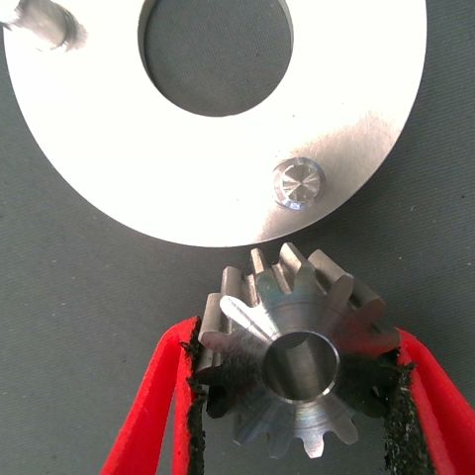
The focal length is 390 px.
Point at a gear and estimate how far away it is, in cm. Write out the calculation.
Position in the image: (292, 336)
Edges: (204, 350), (390, 350)
Size in the image = 390 - 204 = 186 px
Real size ≈ 3.9 cm
Depth = focal length · real size / size in the image = 390 · 3.9 / 186 = 8.2 cm
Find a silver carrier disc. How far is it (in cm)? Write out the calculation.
Position in the image: (184, 177)
Edges: (28, 123), (404, 123)
Size in the image = 404 - 28 = 376 px
Real size ≈ 12.4 cm
Depth = focal length · real size / size in the image = 390 · 12.4 / 376 = 12.9 cm
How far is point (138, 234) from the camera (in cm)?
13.7
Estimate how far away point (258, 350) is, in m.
0.077
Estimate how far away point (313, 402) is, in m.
0.079
